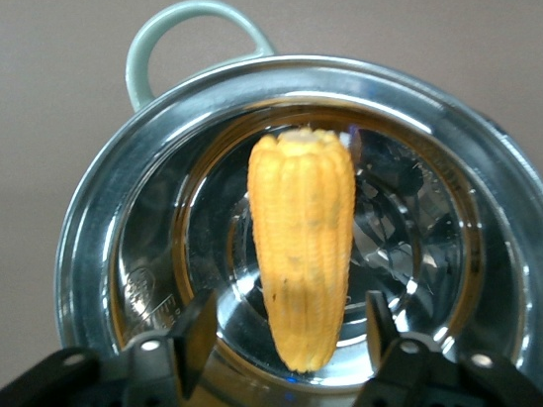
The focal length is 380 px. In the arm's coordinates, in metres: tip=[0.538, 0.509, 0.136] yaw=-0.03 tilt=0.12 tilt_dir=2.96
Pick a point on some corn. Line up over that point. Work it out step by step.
Corn: pixel (302, 186)
Spot straight below the gripper: (302, 288)
Offset right in the image ≈ 0.002 m
Offset up in the image ≈ 0.052 m
Image right, in the arm's axes = (cos(yaw), sin(yaw)) = (cos(-0.03), sin(-0.03)) = (1.000, -0.030)
Image up, in the arm's axes = (-sin(yaw), cos(yaw)) = (0.030, 1.000)
Move = offset right · image right + offset up · image up = 0.002 · (1.000, -0.030) + 0.052 · (0.030, 1.000) = (0.004, 0.052) m
New position = tip + move = (0.538, 0.509) + (0.004, 0.052) = (0.542, 0.561) m
Length of the move = √(0.004² + 0.052²) = 0.052 m
Lined up before moving (within 0.02 m)? 0.052 ≥ 0.02, so no
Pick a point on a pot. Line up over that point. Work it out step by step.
Pot: pixel (462, 239)
Spot straight below the gripper: (302, 288)
Offset right in the image ≈ 0.081 m
Offset up in the image ≈ 0.019 m
Image right, in the arm's axes = (cos(yaw), sin(yaw)) = (cos(-0.03), sin(-0.03)) = (1.000, -0.030)
Image up, in the arm's axes = (-sin(yaw), cos(yaw)) = (0.030, 1.000)
Move = offset right · image right + offset up · image up = 0.081 · (1.000, -0.030) + 0.019 · (0.030, 1.000) = (0.082, 0.017) m
New position = tip + move = (0.538, 0.509) + (0.082, 0.017) = (0.620, 0.526) m
Length of the move = √(0.082² + 0.017²) = 0.084 m
Lined up before moving (within 0.02 m)? 0.084 ≥ 0.02, so no
